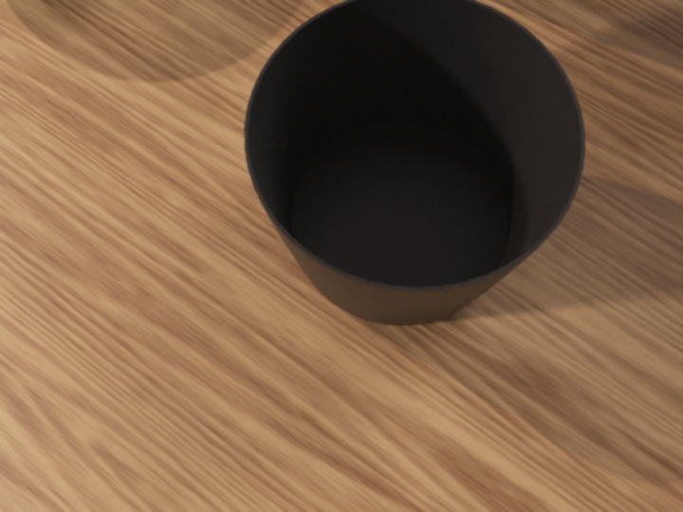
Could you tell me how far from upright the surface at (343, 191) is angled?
~90 deg
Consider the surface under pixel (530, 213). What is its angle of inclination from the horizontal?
~83 deg
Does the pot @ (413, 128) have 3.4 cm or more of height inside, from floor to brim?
yes
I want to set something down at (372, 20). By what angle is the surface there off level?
~85 deg
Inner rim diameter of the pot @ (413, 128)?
~10.6 cm
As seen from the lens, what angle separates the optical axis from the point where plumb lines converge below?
~20 deg
